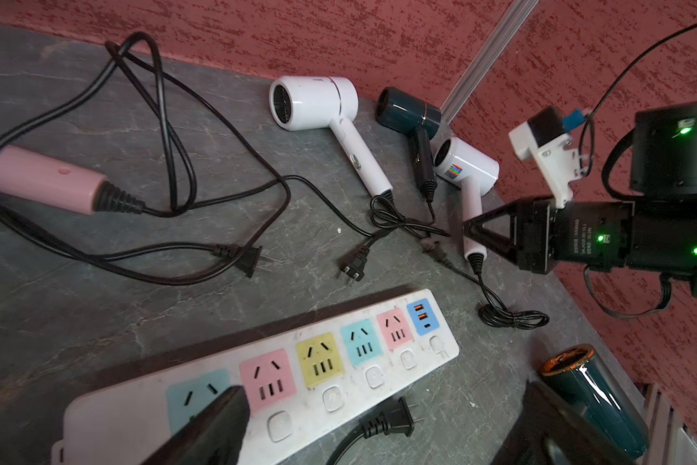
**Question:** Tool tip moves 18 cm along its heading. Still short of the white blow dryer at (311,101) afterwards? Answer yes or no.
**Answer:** Yes.

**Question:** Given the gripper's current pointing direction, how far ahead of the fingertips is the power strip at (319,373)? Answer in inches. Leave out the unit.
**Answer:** 3.8

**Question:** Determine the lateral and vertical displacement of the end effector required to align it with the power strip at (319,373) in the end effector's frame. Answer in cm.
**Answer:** 5.3 left; 10.7 down

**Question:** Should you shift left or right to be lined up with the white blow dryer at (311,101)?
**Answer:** left

